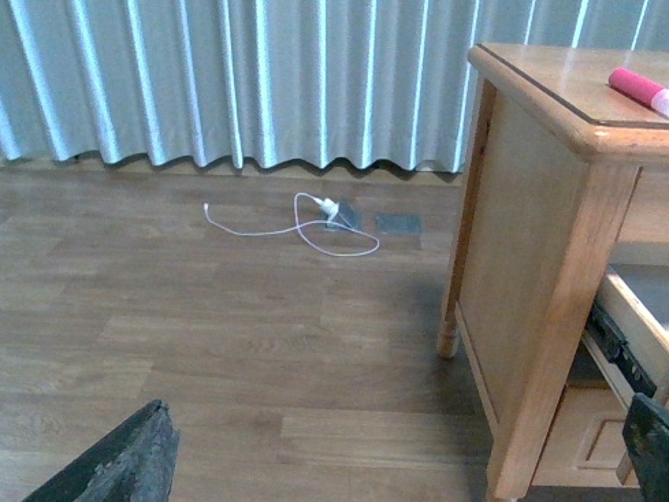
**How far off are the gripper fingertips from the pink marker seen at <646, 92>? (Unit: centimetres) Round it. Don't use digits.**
forty-three centimetres

